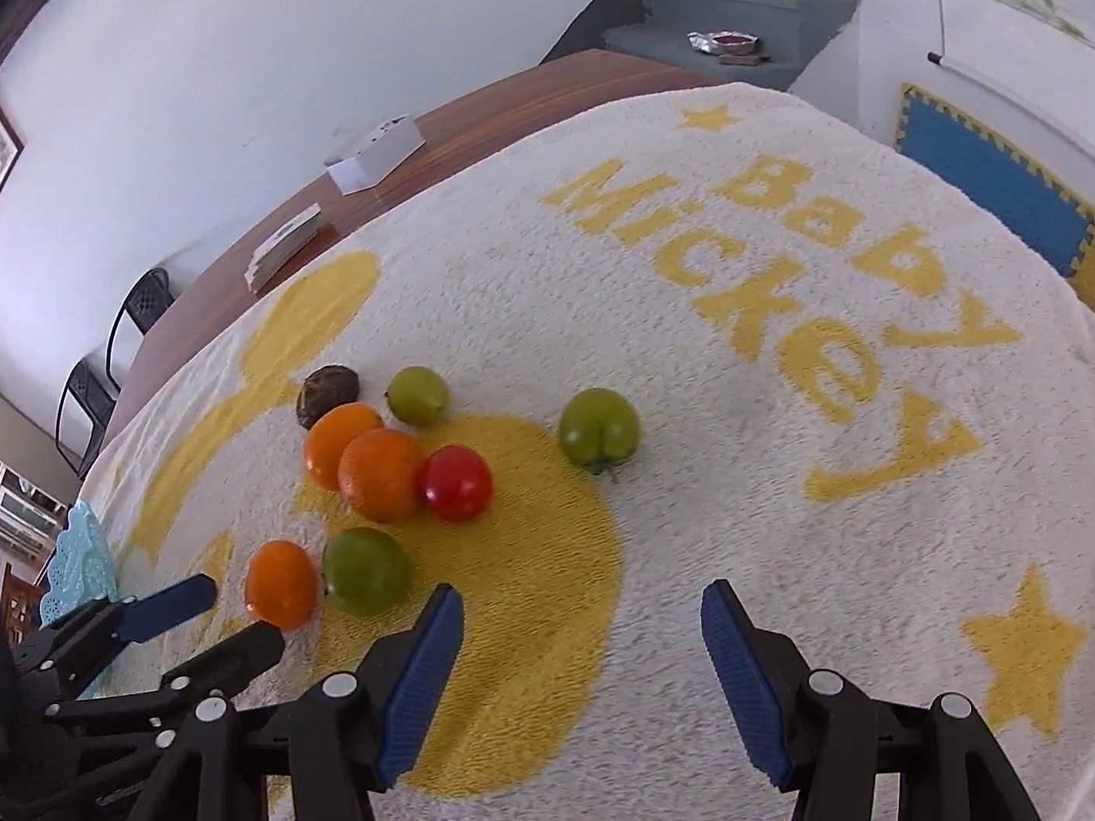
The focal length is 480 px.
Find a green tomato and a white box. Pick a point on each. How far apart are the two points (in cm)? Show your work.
Green tomato: pixel (597, 435), depth ≈ 15.8 cm
White box: pixel (362, 164), depth ≈ 41.0 cm
Gap in the image plane ≈ 41.6 cm
Depth gap = 41.0 - 15.8 = 25.2 cm
Distance = sqrt(gap in the image plane^2 + depth gap^2) = sqrt(41.6^2 + 25.2^2) = 48.6 cm
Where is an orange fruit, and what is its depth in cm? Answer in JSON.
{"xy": [349, 421], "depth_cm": 19.0}
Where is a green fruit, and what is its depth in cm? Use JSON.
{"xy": [366, 570], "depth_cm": 15.7}
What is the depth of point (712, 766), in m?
0.12
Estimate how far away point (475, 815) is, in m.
0.13
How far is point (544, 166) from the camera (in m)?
0.31
